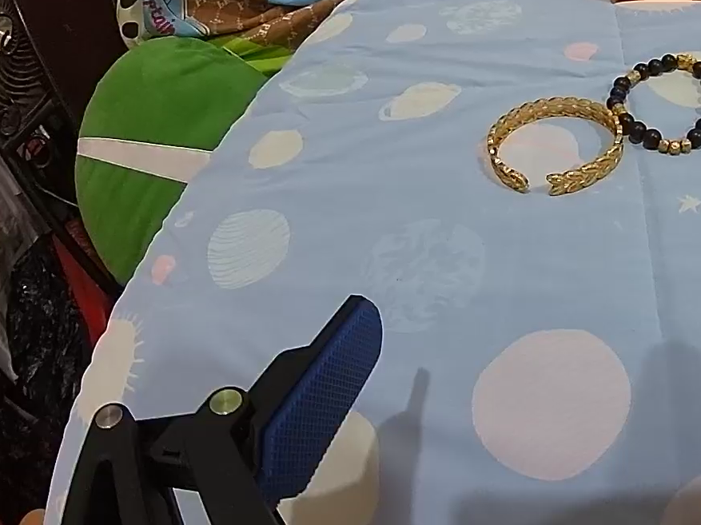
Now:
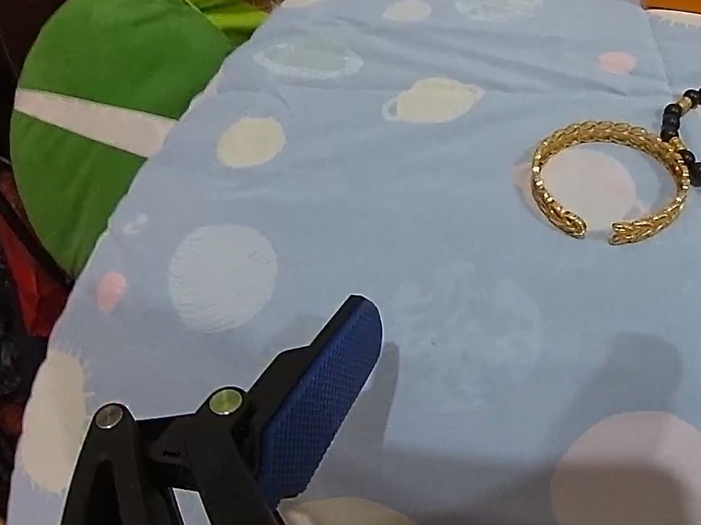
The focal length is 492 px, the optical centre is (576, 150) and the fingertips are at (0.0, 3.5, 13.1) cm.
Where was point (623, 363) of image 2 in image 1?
[550, 289]
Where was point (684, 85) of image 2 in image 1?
[636, 61]
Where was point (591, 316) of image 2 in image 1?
[527, 252]
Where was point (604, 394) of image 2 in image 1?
[530, 314]
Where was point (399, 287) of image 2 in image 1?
[379, 238]
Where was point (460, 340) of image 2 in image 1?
[419, 277]
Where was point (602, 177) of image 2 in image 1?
[553, 144]
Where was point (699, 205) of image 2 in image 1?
[636, 159]
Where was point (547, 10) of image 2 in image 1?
[525, 17]
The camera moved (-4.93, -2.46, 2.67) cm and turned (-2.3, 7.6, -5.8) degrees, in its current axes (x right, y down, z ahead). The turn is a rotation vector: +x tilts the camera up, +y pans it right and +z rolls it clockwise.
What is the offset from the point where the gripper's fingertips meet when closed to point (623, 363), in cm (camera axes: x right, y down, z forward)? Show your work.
Match in image 1: (550, 289)
Lens distortion: noticeable, but triangulation still works here
Without the rotation = (550, 289) rotated by (2.3, -7.6, 5.8) degrees = (471, 264)
Shift in x = 471 - 623 = -152 px
Pixels from centre = 471 - 576 = -105 px
Depth = (focal length · move right - pixels from centre · move ahead) / shift = (492 · (-4.93) - (-105) · 2.67) / (-152) = (-2425.56 - (-280.35)) / (-152) = -2145.21 / (-152) = 14.1 cm
Right of the camera ≈ 1.4 cm
Down from the camera ≈ 6.6 cm
Offset = (right, down, depth) - fingertips = (1.4, 6.6, 14.1) - (0.0, 3.5, 13.1) = (1.4, 3.1, 1.0) cm
Between the fingers? no
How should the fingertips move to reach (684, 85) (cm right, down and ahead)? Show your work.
Match in image 1: (636, 61)
Lens distortion: small
Without the rotation = (636, 61) rotated by (2.3, -7.6, 5.8) degrees = (580, 45)
Shift in x = 580 - 684 = -104 px
Pixels from centre = 580 - 576 = 4 px
Depth = (focal length · move right - pixels from centre · move ahead) / shift = (492 · (-4.93) - 4 · 2.67) / (-104) = (-2425.56 - 10.68) / (-104) = -2436.24 / (-104) = 23.4 cm
Right of the camera ≈ 5.3 cm
Down from the camera ≈ -3.2 cm
Offset = (right, down, depth) - fingertips = (5.3, -3.2, 23.4) - (0.0, 3.5, 13.1) = (5.3, -6.7, 10.3) cm
Between the fingers? no
